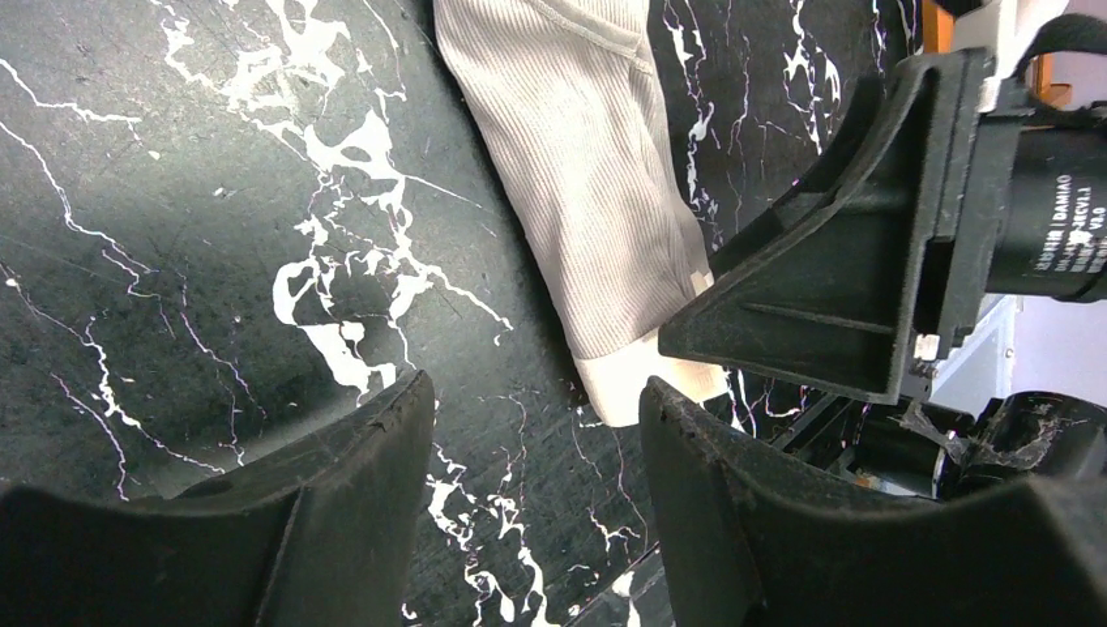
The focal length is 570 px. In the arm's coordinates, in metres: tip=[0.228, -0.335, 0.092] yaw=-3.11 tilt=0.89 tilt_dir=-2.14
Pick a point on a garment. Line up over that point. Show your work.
Garment: at (547, 58)
Spot straight below the gripper: (420, 337)
Offset right in the image: about 0.040 m
Offset up in the image: about 0.098 m
Image right, in the arm's axes = (cos(yaw), sin(yaw)) = (cos(-3.11), sin(-3.11)) = (-1.000, -0.032)
Image up, in the arm's axes = (-sin(yaw), cos(yaw)) = (0.032, -1.000)
Move = offset right * image right + offset up * image up = 0.040 * (-1.000, -0.032) + 0.098 * (0.032, -1.000) = (-0.037, -0.099) m
New position = tip + move = (0.228, -0.335) + (-0.037, -0.099) = (0.191, -0.434) m
Distance to move = sqrt((-0.037)^2 + (-0.099)^2) = 0.106 m
Already lined up (within 0.02 m)? 0.106 >= 0.02, so no
